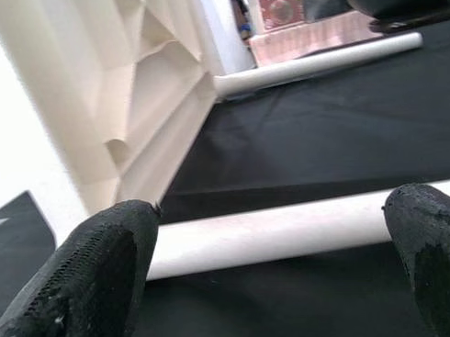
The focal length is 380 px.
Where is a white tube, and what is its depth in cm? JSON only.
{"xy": [275, 73], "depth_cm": 65.6}
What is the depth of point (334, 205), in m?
0.212
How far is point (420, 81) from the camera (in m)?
0.492
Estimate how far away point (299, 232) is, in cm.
21.1
